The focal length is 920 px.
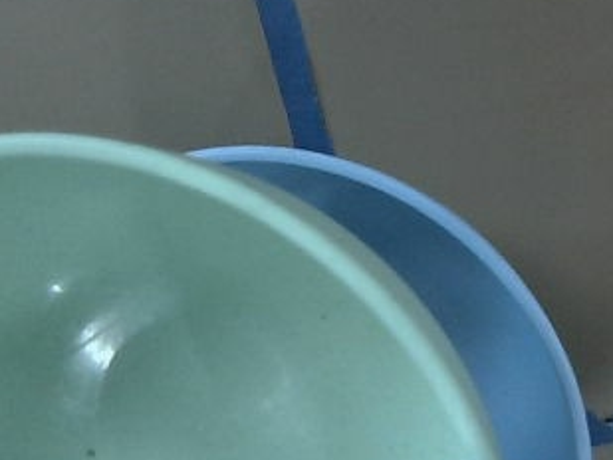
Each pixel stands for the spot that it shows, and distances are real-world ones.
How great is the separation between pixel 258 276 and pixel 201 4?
0.315ft

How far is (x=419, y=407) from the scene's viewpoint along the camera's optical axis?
0.561 ft

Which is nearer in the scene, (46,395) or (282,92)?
(46,395)

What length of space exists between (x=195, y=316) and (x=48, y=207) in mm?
37

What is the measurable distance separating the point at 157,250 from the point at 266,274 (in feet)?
0.071

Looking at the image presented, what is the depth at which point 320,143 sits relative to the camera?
24.1 cm

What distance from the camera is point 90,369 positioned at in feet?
0.659

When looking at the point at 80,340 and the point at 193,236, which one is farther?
the point at 80,340

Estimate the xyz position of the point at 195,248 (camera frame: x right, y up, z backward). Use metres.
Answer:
(-0.020, -0.003, -0.177)

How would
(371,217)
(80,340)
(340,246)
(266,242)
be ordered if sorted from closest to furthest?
(340,246) → (266,242) → (80,340) → (371,217)

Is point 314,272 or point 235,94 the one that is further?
point 235,94

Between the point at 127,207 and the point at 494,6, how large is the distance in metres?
0.106

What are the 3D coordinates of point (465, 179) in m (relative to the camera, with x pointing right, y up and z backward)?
(0.040, 0.013, -0.233)

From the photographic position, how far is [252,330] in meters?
0.185

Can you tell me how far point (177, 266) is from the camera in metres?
0.183

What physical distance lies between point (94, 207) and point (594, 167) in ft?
0.399

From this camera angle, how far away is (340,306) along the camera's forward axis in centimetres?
17.3

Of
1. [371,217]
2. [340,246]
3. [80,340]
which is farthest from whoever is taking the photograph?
[371,217]

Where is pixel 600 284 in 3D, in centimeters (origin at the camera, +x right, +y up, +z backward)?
(7.5, -1.4, -22.9)

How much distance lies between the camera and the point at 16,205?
0.167 m

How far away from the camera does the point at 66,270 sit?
0.187 meters

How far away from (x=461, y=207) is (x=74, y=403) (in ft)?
0.335

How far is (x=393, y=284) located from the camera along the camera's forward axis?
15.2 centimetres
